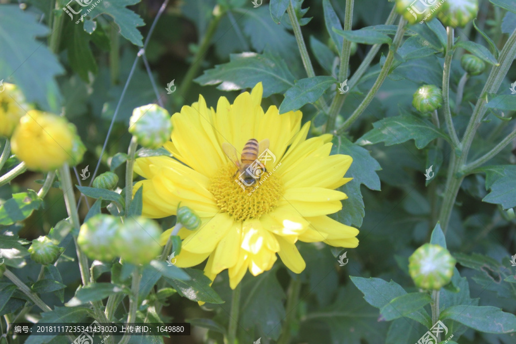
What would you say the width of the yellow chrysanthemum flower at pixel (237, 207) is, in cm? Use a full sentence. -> A gripper closing on the yellow chrysanthemum flower at pixel (237, 207) needs an opening of about 5.9 centimetres.
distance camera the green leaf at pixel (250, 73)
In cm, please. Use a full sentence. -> The estimated depth of the green leaf at pixel (250, 73) from the camera is 19.9 centimetres.
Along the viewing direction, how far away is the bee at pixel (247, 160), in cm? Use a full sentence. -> As far as I can tell, the bee at pixel (247, 160) is 17.8 centimetres from the camera.
